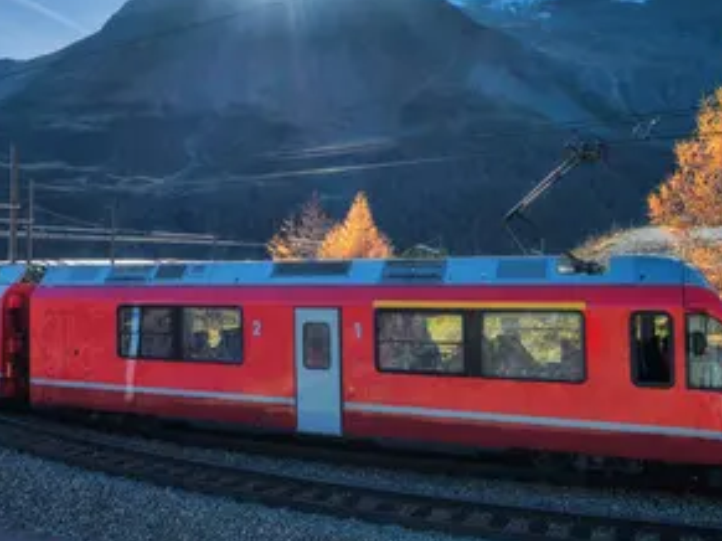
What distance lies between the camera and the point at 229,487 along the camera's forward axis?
11900 mm

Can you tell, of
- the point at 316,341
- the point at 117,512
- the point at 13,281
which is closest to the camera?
the point at 117,512

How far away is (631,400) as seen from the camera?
438 inches

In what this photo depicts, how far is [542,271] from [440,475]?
3870 mm

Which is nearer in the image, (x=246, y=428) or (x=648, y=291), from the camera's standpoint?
(x=648, y=291)

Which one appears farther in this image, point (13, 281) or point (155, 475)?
point (13, 281)

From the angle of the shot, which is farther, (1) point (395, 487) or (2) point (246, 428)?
(2) point (246, 428)

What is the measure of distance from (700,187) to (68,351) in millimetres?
19797

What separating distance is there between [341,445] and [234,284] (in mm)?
3784

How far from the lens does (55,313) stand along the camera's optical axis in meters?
16.6

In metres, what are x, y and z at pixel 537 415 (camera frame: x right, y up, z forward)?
(2.78, -2.30, 11.68)

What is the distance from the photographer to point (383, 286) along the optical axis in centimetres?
1302

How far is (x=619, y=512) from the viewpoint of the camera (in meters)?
10.7

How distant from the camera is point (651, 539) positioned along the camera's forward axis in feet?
31.9

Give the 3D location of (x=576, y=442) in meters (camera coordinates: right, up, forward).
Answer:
(3.34, -2.68, 11.47)

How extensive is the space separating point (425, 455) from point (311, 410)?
2285 mm

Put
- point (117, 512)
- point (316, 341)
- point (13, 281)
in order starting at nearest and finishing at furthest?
1. point (117, 512)
2. point (316, 341)
3. point (13, 281)

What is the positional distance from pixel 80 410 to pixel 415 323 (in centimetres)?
881

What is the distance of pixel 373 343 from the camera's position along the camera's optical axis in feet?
42.6

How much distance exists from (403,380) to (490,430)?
5.55 feet

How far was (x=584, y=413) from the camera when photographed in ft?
37.3

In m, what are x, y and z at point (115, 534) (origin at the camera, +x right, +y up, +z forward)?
(-3.53, -3.80, 10.56)

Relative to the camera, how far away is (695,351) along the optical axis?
1088cm
